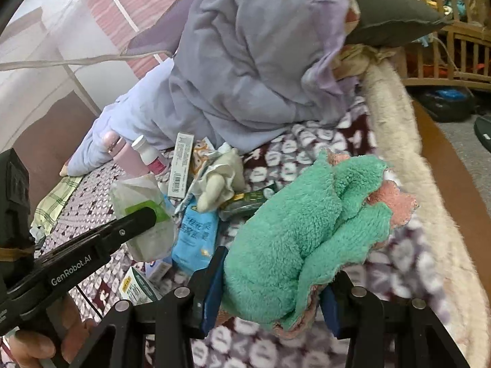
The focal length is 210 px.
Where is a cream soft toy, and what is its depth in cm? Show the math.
Location: (223, 179)
Edge pixels: (205, 172), (235, 192)
Span in the image = √((235 - 205)² + (192 - 172)²) = 36 px
Real span ≈ 4.3 cm
Distance from the camera = focal length × real span / span in the image = 210 × 4.3 / 36 = 25.1 cm
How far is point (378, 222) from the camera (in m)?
0.08
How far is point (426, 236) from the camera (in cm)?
12.8
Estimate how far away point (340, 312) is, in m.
0.07
